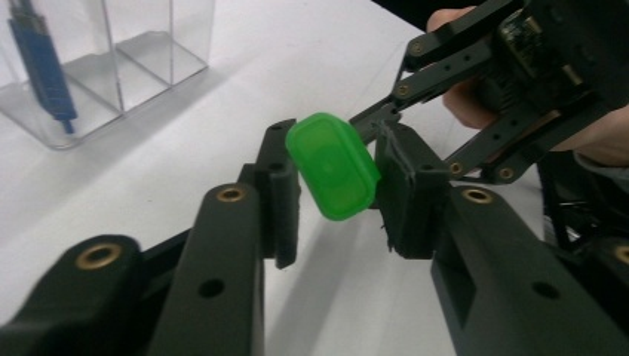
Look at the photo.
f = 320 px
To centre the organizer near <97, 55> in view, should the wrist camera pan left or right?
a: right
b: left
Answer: b
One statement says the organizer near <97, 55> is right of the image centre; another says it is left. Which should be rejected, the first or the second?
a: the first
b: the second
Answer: a
